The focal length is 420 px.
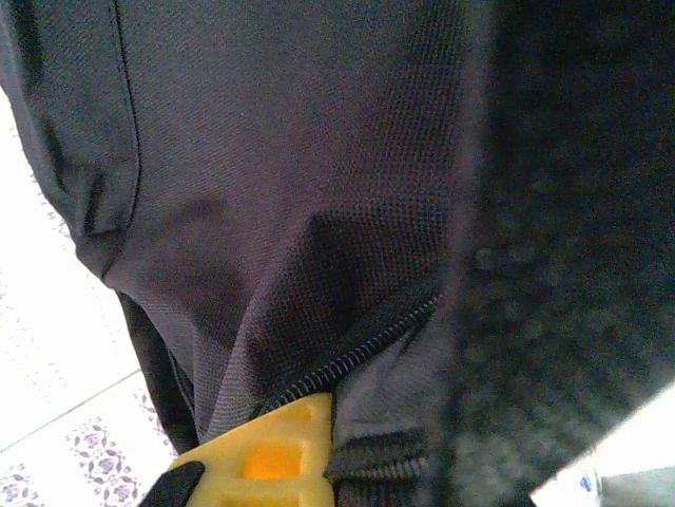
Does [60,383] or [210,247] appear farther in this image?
[60,383]

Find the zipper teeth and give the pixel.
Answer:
(347, 359)

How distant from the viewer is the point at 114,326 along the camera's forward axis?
732mm

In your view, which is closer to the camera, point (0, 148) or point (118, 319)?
point (0, 148)

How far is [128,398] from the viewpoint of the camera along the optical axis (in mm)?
858

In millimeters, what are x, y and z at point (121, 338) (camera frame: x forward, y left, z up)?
(773, 405, -151)

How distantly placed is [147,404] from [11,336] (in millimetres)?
343

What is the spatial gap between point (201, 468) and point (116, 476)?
89.6 cm

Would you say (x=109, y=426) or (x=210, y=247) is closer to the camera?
(x=210, y=247)

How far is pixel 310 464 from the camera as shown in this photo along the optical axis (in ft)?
0.207

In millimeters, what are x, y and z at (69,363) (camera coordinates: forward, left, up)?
(721, 471, -185)

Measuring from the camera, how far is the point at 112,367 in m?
0.821

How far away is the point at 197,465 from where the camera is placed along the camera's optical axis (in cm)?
6.2

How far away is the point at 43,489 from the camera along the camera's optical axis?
735 mm

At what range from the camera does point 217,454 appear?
6.5cm

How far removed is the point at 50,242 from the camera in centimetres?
52.0

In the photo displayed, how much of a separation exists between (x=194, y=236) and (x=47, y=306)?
22.29 inches

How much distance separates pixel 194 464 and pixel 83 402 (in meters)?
0.948
